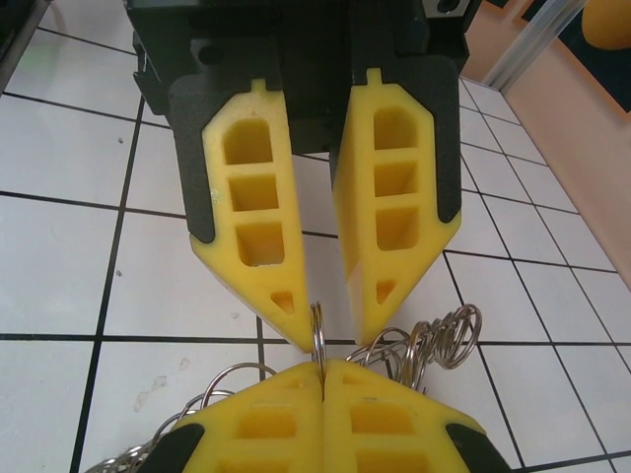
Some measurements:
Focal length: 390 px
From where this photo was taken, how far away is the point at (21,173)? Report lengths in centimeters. 27.1 cm.
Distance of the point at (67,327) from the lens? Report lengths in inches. 8.9 in.
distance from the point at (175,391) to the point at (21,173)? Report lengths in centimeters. 18.8 cm.
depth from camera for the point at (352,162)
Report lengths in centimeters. 9.8 cm.
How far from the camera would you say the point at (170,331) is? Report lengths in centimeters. 24.9 cm.
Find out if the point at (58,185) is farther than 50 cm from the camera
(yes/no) No.
